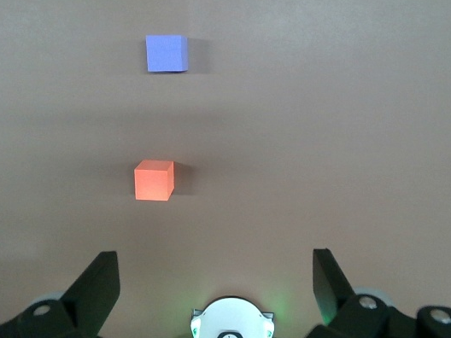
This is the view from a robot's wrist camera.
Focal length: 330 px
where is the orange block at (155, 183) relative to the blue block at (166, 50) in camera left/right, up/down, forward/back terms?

Left: 0.033 m; down: 0.235 m; forward: 0.055 m

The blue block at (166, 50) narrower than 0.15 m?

Yes

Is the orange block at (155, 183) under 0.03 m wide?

No

